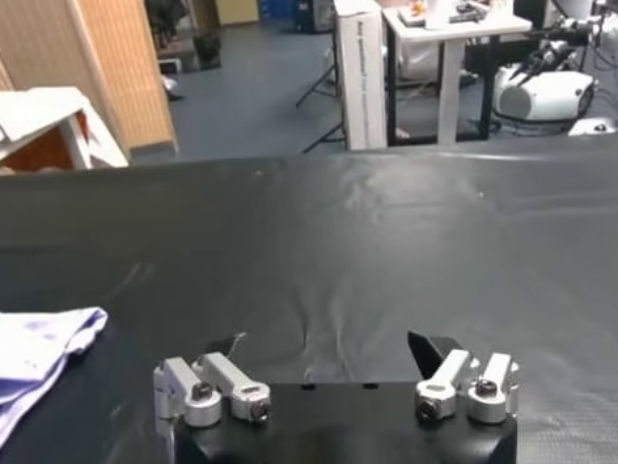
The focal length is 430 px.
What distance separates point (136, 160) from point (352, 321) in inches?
108.29

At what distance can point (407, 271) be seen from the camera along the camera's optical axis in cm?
39.6

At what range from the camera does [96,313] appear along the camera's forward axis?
376 mm

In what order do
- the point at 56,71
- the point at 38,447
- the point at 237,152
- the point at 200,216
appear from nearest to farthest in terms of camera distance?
the point at 38,447, the point at 200,216, the point at 56,71, the point at 237,152

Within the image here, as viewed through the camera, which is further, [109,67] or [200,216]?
[109,67]

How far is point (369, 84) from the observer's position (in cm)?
125.0

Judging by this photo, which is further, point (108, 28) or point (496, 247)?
point (108, 28)

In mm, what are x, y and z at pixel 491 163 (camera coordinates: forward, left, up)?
(546, -231, 87)

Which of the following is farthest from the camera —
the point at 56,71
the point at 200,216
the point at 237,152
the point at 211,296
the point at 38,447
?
the point at 237,152

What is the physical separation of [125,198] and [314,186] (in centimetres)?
25.7

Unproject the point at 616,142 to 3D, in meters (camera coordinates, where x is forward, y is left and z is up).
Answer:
(0.564, -0.404, 0.118)

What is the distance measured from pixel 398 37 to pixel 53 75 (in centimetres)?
178.1

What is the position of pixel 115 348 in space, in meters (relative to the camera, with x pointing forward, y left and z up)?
(0.355, 0.161, -0.096)

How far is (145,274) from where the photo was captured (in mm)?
434

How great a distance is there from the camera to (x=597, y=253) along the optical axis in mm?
389

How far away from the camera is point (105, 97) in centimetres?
218.6

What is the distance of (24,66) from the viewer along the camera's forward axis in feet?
7.020

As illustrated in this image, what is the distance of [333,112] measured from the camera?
10.674 ft

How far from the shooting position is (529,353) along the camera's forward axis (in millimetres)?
309

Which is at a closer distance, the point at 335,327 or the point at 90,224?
the point at 335,327

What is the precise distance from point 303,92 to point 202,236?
3482 millimetres

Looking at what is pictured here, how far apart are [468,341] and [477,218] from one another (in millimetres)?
172

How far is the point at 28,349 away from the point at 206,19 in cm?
769.6
